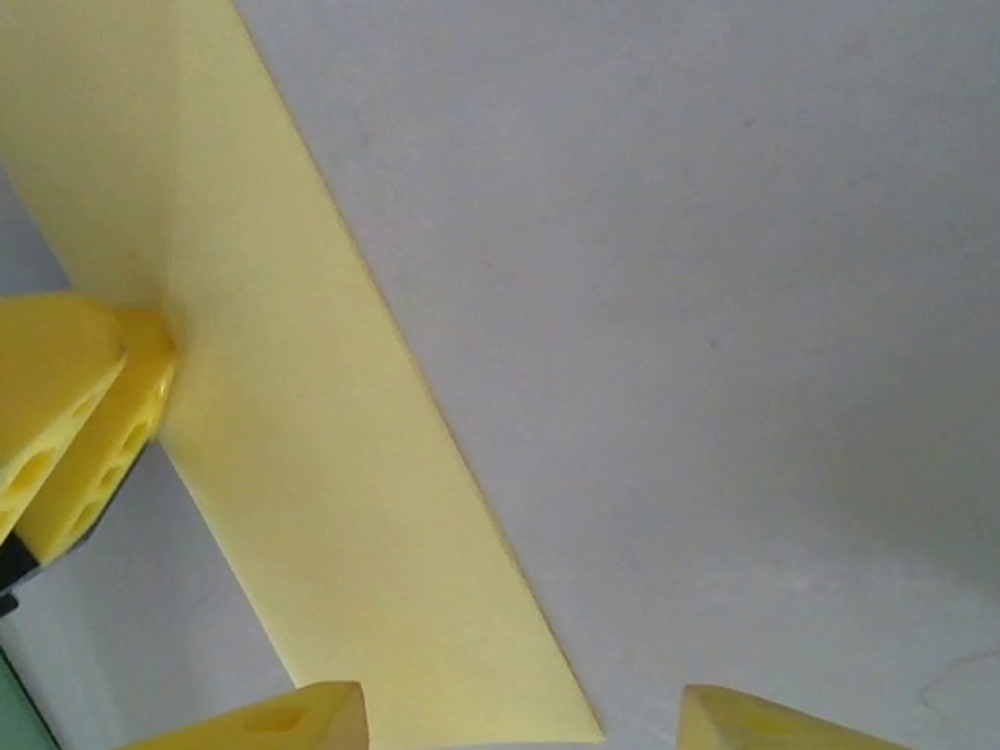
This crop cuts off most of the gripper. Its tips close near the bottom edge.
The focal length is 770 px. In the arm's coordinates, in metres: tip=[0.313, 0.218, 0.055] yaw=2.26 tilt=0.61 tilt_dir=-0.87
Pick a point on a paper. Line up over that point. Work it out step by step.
Paper: pixel (125, 102)
Spot straight below the gripper: (673, 555)
Gap right in the image ≈ -0.133 m
Gap up in the image ≈ 0.065 m
Image right, in the arm's axes = (cos(yaw), sin(yaw)) = (cos(2.26), sin(2.26)) = (-0.636, 0.772)
Image up, in the arm's axes = (-sin(yaw), cos(yaw)) = (-0.772, -0.636)
Move = gap right * image right + gap up * image up = -0.133 * (-0.636, 0.772) + 0.065 * (-0.772, -0.636) = (0.034, -0.144) m
New position = tip + move = (0.313, 0.218) + (0.034, -0.144) = (0.347, 0.074) m
Length of the move = sqrt(0.034^2 + (-0.144)^2) = 0.148 m
Lined up already (within 0.02 m)? 0.148 >= 0.02, so no
